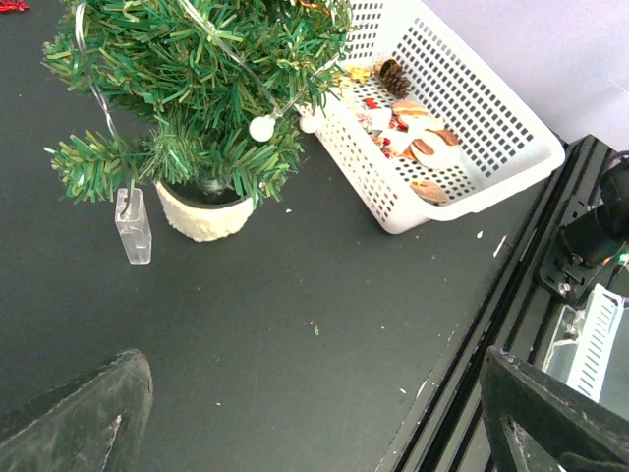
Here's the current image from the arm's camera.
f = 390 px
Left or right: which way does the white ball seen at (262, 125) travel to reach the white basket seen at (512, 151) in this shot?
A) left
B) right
B) right
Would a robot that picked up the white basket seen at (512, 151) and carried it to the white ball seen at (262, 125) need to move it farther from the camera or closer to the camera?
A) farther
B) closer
B) closer
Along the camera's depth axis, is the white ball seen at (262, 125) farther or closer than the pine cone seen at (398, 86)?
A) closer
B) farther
A) closer
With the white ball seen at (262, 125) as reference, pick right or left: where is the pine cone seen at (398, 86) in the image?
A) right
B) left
A) right
